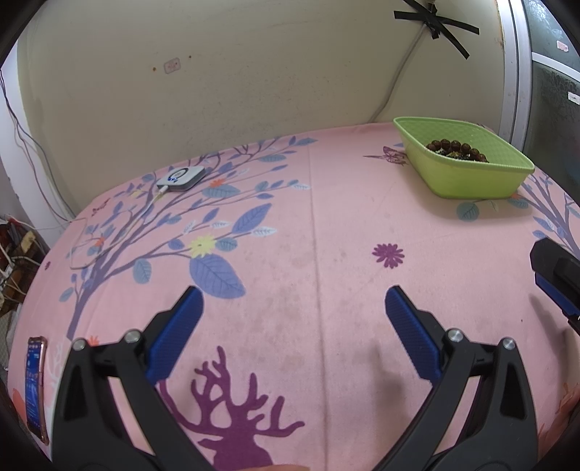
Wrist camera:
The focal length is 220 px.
**Can you tell me which is farther away, the point at column 357, row 357 or the pink tree-print cloth at column 308, row 225?**
The pink tree-print cloth at column 308, row 225

**What's the range from the camera to the green basket at column 467, row 179?**
169 mm

**From this vantage point, how far off is the point at column 350, row 217?**
209 mm

**What's the distance to the cream wall at column 253, row 79 from the camera position?**
327 mm

